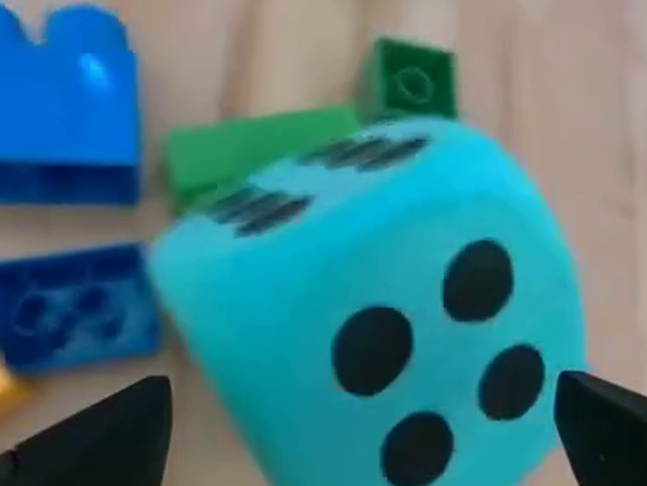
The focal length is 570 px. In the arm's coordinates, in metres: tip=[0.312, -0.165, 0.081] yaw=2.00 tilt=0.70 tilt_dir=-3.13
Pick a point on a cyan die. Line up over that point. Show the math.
Cyan die: at (375, 430)
Going straight down, the gripper lands at: (347, 395)
Error right in the image ≈ 0.009 m
Error up in the image ≈ -0.007 m
Image right, in the arm's axes = (cos(yaw), sin(yaw)) = (cos(2.00), sin(2.00)) = (-0.416, 0.909)
Image up, in the arm's axes = (-sin(yaw), cos(yaw)) = (-0.909, -0.416)
Move = error right × image right + error up × image up = 0.009 × (-0.416, 0.909) + (-0.007) × (-0.909, -0.416) = (0.003, 0.011) m
Target = tip + move = (0.312, -0.165) + (0.003, 0.011) = (0.315, -0.154) m
Distance to move = √(0.003² + 0.011²) = 0.011 m
Lined up to begin with (within 0.02 m)? 0.011 < 0.02, so yes
